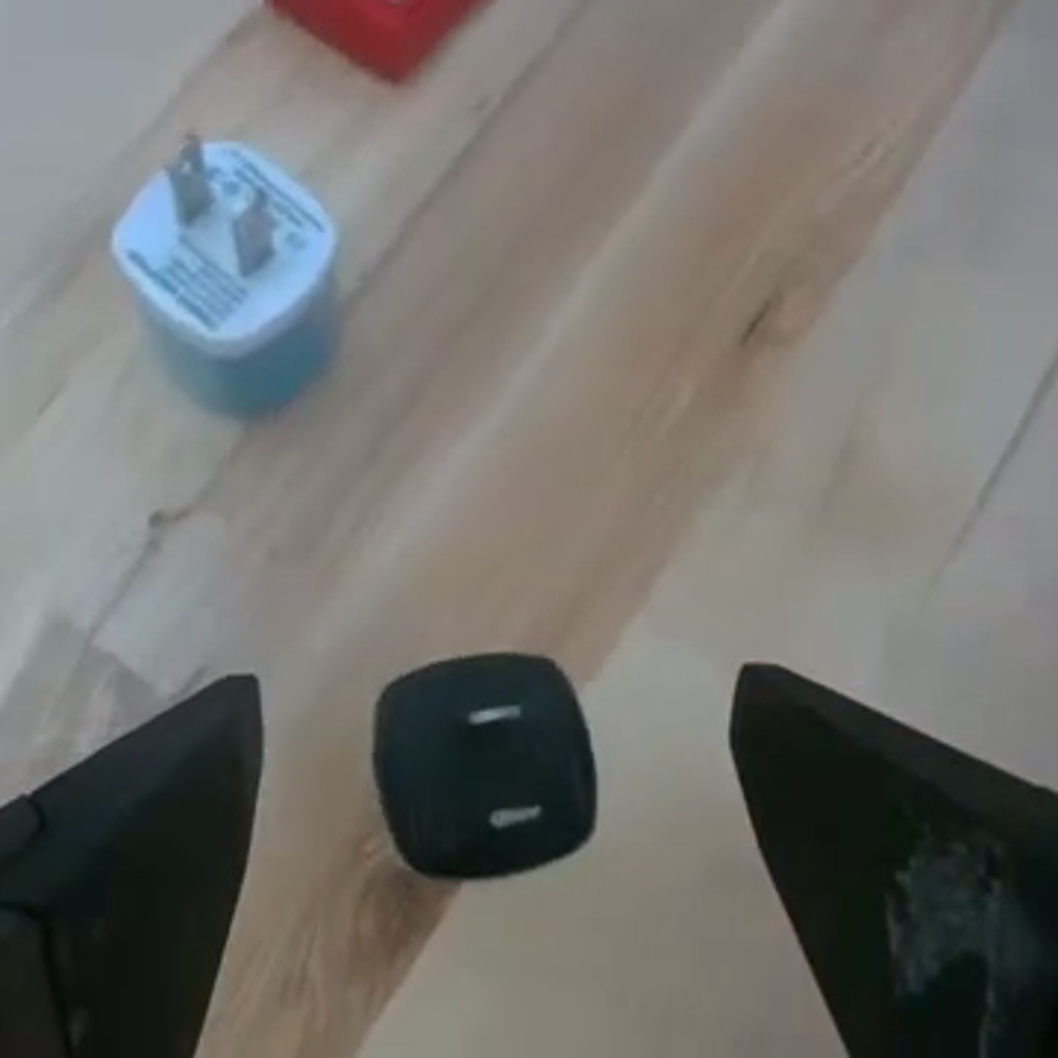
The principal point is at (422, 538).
In the camera's frame, with x right, y down, z forward, what is the (x, y, z) position of the light-blue charger in cm?
=> [-2.9, -4.1, 14.5]
position of the small plug adapter wrt camera, x right, y down, z forward, units cm?
=> [0.8, 3.0, 12.6]
